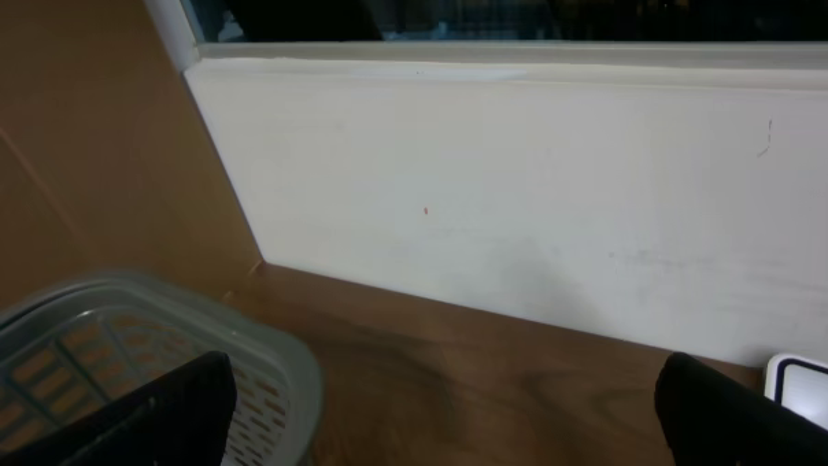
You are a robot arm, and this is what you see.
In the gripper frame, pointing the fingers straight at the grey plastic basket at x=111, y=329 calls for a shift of 29.2 cm left and 18.7 cm down.
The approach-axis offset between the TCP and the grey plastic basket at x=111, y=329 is 23.6 cm.
